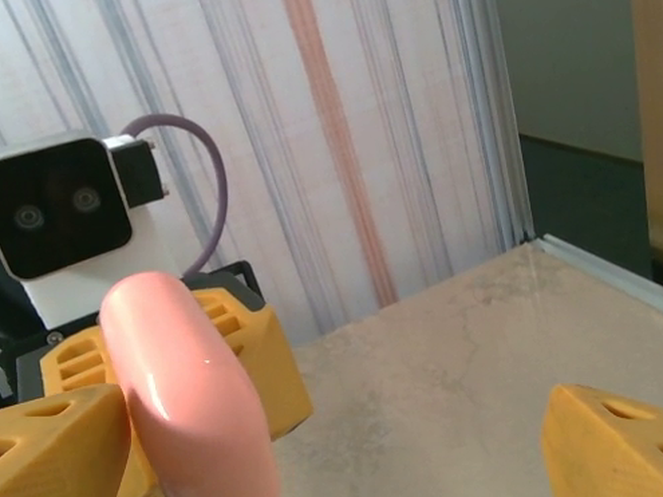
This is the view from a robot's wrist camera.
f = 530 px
the case located at (x=194, y=410) camera distance: 3.5 inches
the surface at (x=567, y=462) camera distance: 3.5 inches
the surface at (x=492, y=265) camera distance: 31.8 inches
the surface at (x=227, y=32) camera distance: 26.3 inches
the surface at (x=161, y=387) camera distance: 3.6 inches
the surface at (x=595, y=311) camera distance: 25.6 inches
point-to-point distance the case located at (x=194, y=410)–the surface at (x=161, y=387): 0.3 inches
